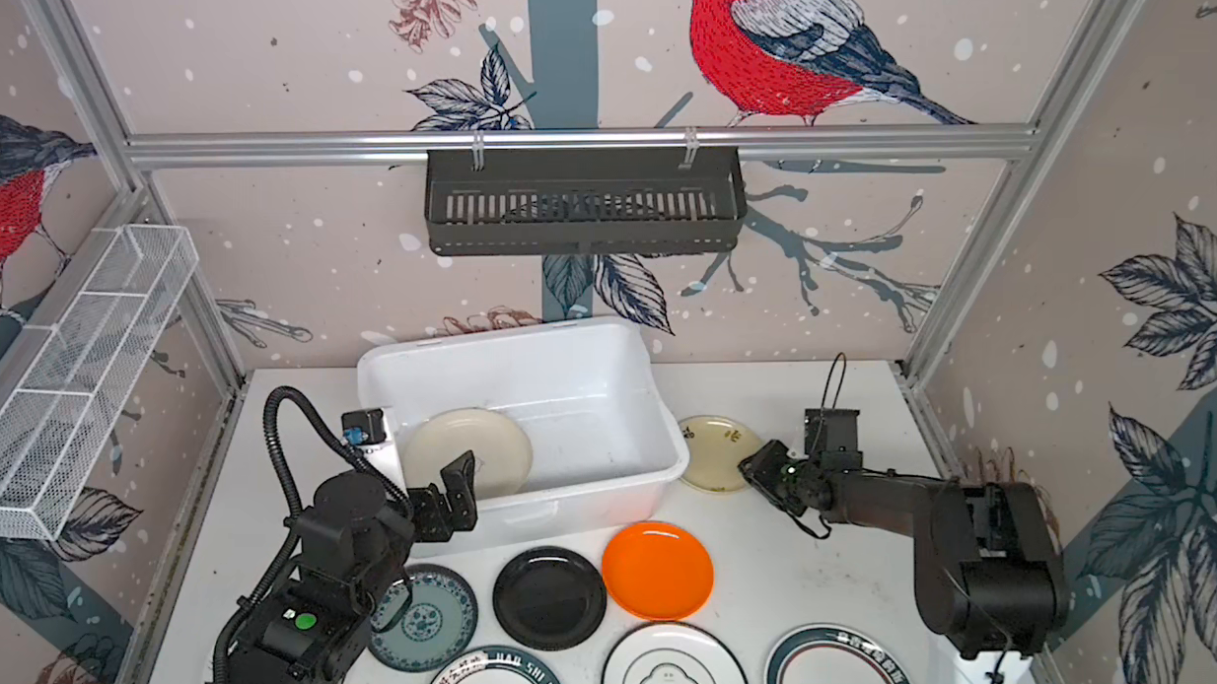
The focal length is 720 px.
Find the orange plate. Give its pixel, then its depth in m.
(655, 569), 0.990 m
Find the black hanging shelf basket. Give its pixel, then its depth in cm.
(478, 205), 96.7 cm
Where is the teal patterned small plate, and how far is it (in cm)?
(440, 635), 93.3 cm
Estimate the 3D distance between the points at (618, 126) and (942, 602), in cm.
72.1
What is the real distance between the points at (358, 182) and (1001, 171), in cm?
91.6
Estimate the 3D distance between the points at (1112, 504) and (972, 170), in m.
0.489
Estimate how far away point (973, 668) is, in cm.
58.4
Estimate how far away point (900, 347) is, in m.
1.263
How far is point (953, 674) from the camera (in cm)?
59.1
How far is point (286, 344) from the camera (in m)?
1.249
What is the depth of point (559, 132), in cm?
96.3
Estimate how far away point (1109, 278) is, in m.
0.845
